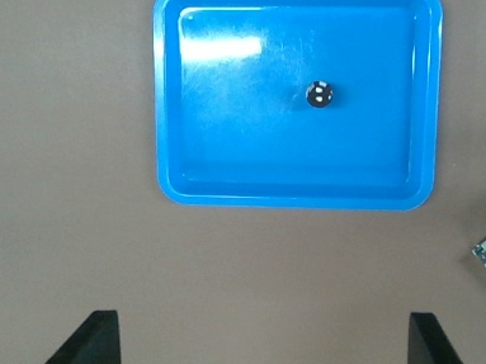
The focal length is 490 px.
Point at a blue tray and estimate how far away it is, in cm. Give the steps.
Pixel: (227, 135)
Edges: (155, 96), (438, 96)
Size in pixels = 438 − 155 = 283 px
Actual size ≈ 33.4 cm
Distance from the camera = focal length × actual size ÷ size in pixels = 490 × 33.4 ÷ 283 = 57.8 cm
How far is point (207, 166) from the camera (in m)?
0.625
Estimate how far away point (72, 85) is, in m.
0.619
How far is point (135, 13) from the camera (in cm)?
60.2
